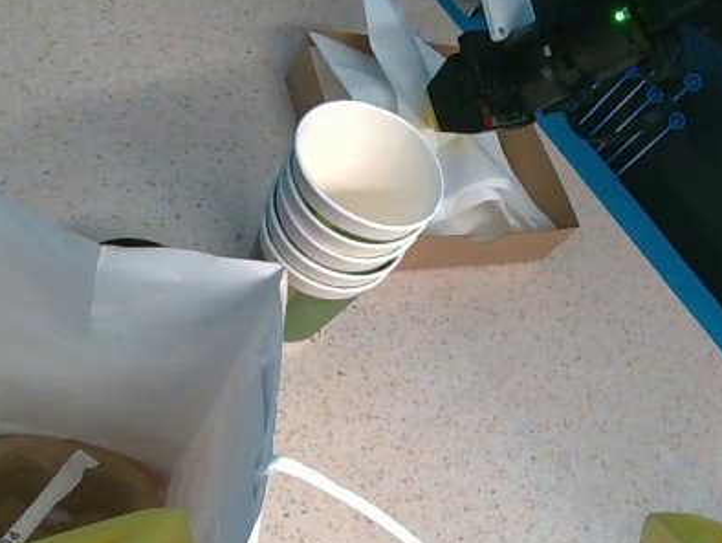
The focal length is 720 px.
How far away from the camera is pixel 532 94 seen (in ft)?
1.59

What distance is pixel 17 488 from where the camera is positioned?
1.251 feet

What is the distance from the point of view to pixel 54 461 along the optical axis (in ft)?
1.24

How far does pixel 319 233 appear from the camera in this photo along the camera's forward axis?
0.39 m

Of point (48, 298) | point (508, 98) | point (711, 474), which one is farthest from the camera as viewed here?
point (711, 474)

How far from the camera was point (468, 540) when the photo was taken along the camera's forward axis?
0.49 m

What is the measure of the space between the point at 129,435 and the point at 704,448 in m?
0.52

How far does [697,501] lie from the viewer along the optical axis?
0.60m

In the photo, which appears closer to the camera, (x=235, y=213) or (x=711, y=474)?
(x=235, y=213)

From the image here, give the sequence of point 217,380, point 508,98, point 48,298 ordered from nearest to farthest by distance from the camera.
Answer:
point 48,298 < point 217,380 < point 508,98

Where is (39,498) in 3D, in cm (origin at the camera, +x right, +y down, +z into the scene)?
(-16.0, 11.3, 36.2)

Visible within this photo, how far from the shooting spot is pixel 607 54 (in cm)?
43.5

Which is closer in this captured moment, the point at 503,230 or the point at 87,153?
the point at 87,153

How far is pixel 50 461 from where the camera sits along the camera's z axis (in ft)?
1.24

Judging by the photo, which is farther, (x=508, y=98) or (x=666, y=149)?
(x=666, y=149)

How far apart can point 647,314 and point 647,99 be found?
0.769ft

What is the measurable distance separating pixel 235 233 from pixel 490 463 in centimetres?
26.1

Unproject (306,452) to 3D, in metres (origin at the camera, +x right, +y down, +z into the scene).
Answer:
(-0.036, 0.122, 0.483)

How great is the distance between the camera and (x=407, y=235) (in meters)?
0.39

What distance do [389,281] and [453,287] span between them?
0.06 metres

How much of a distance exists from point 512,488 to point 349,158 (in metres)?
0.28

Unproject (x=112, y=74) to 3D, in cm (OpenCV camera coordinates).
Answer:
(-19.7, -15.7, 58.2)

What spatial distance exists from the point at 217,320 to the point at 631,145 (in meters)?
0.66
